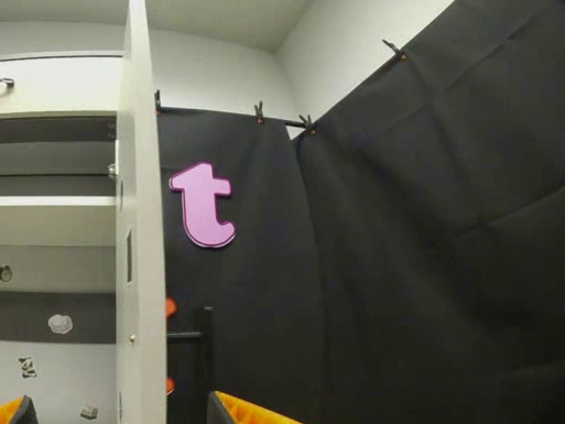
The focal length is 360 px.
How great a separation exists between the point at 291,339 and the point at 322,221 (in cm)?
46.7

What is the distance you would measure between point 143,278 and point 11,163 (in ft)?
1.991

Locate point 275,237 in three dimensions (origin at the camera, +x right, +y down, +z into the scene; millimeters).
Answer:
(-21, 91, 1157)

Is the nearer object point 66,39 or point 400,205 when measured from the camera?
point 400,205

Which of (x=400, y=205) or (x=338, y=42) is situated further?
(x=338, y=42)

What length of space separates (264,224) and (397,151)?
504mm

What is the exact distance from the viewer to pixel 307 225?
4.047 ft

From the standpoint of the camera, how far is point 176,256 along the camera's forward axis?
97.2 cm

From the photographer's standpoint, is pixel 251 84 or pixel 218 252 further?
pixel 251 84

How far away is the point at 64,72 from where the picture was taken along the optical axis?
48.5cm

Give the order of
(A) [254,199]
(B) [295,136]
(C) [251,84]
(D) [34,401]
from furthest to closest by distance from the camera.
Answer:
(C) [251,84]
(B) [295,136]
(A) [254,199]
(D) [34,401]

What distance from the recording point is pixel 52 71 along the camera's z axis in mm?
476

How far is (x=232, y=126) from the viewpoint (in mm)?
1288

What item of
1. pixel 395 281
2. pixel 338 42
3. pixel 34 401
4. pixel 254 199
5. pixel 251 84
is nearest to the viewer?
pixel 34 401

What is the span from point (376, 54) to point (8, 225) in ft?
5.761

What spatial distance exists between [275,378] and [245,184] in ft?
2.317

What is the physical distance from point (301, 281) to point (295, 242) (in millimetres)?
144

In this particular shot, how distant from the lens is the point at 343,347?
105.5 centimetres

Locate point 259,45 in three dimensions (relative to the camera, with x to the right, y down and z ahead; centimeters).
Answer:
(-3.9, -138.6, 241.5)

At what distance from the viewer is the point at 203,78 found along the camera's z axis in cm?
199.7

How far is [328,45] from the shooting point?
6.291 feet

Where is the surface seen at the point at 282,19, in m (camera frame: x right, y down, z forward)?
(0.170, -1.489, 2.173)

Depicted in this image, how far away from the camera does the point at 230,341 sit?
3.109 feet
